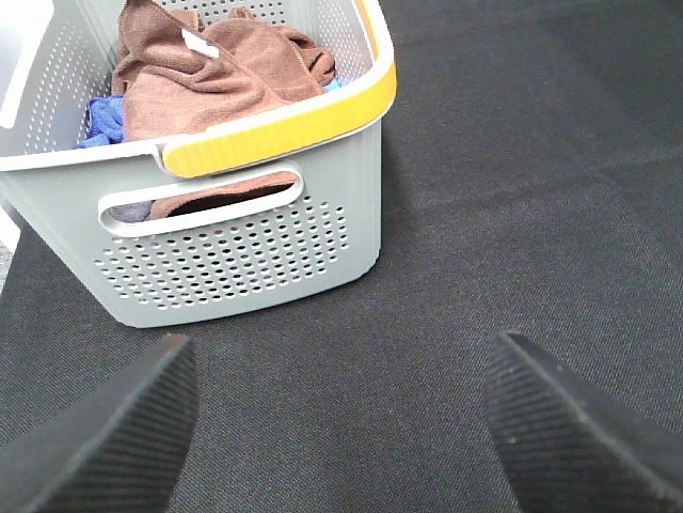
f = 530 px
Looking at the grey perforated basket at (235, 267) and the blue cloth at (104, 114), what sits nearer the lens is the grey perforated basket.
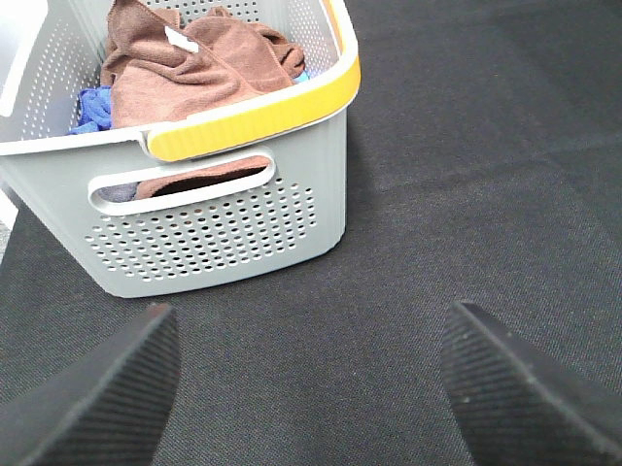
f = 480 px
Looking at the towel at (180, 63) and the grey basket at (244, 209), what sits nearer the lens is the grey basket.
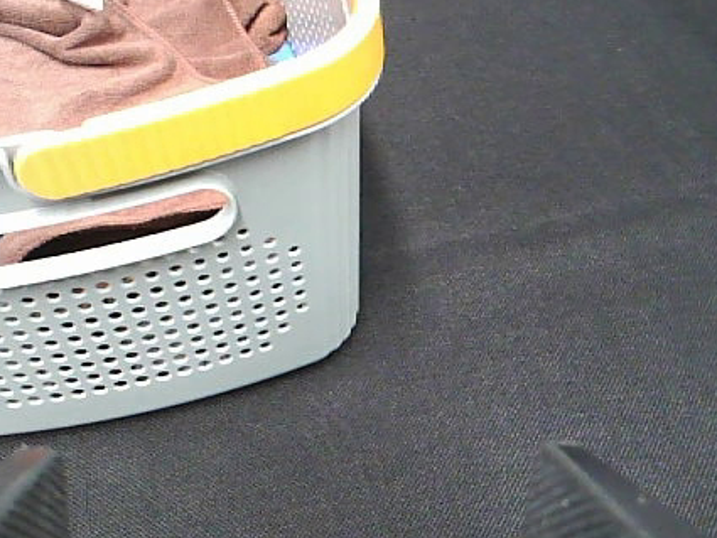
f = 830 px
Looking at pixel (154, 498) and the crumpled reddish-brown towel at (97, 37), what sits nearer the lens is pixel (154, 498).
